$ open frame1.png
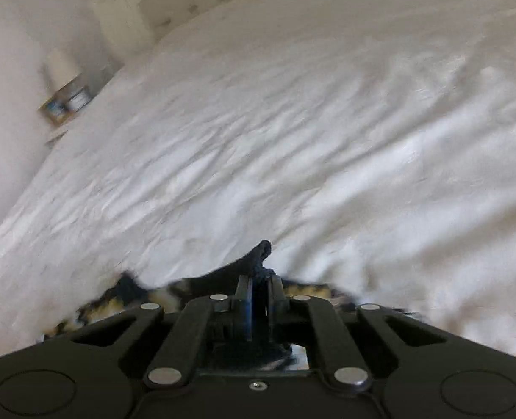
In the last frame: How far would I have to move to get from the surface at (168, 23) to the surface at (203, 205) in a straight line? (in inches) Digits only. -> 53.8
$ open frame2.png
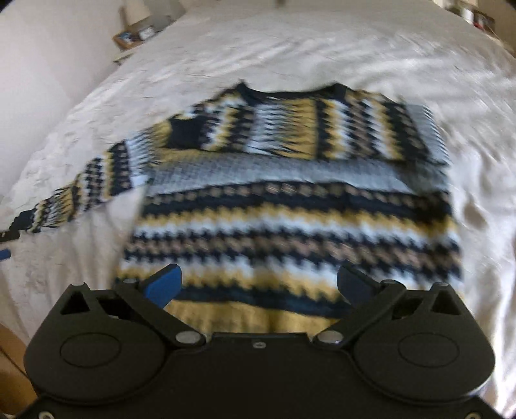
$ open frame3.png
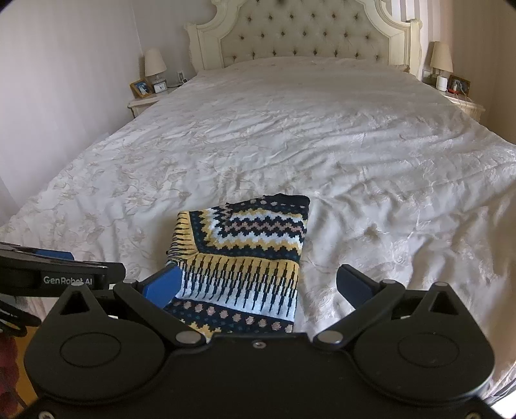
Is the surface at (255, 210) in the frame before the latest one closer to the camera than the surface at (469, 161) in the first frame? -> yes
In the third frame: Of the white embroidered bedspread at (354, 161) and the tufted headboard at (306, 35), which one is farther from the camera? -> tufted headboard
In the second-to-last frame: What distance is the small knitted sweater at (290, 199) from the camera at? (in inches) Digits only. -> 9.9
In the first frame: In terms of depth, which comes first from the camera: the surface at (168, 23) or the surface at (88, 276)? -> surface at (88, 276)
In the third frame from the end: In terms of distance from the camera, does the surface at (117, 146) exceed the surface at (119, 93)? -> no
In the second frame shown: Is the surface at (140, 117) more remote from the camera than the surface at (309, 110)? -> yes
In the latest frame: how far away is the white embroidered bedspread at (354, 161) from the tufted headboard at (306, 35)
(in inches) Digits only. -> 56.3
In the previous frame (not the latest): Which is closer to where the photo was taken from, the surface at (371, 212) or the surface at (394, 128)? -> surface at (371, 212)
